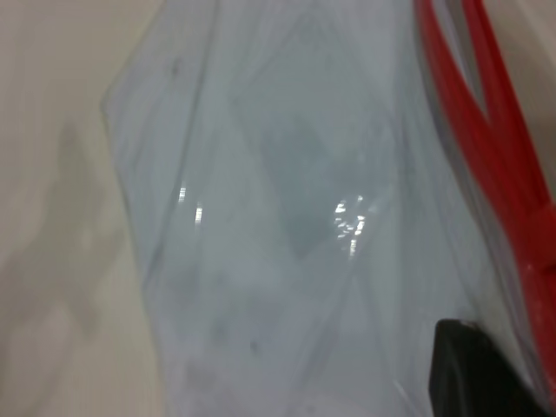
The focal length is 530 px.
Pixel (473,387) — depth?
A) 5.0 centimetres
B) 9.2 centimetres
B
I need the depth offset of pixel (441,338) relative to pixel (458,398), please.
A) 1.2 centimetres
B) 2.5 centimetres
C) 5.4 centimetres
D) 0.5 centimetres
B
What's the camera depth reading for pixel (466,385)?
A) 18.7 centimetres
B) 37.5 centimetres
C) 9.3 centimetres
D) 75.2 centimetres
C
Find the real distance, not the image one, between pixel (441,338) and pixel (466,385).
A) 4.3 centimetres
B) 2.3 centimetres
B
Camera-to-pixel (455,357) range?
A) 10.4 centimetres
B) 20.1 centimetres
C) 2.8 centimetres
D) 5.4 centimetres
A
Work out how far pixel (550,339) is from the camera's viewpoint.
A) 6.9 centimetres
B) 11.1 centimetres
B
